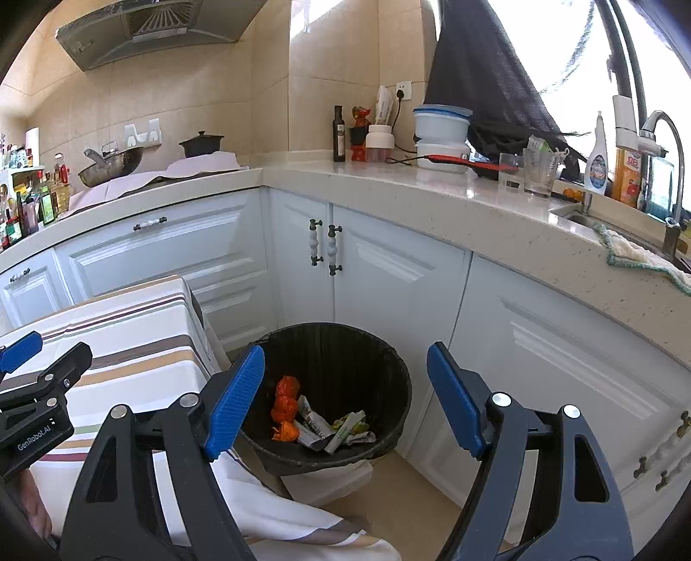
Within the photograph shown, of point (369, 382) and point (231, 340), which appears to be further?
point (231, 340)

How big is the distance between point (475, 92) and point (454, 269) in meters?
0.81

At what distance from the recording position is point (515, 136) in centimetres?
60.9

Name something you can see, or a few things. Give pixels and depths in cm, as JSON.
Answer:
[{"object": "black bin", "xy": [389, 367], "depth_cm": 41.3}]

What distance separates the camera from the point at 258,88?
100.1 centimetres

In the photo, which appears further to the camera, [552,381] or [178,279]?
[178,279]

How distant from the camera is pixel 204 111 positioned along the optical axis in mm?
998

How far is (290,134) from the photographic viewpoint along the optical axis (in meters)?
0.87

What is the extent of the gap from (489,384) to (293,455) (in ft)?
1.08

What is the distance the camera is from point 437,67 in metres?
0.76

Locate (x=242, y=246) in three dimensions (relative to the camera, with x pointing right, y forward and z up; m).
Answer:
(-0.366, 0.885, 0.114)

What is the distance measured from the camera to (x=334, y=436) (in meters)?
0.42

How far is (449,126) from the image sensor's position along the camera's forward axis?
0.64 meters

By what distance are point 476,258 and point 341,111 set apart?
0.87m

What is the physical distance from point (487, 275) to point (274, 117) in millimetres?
1022

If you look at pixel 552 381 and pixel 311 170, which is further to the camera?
pixel 311 170

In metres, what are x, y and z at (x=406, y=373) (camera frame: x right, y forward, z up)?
(0.088, 0.371, -0.142)

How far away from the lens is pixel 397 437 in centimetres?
30.8
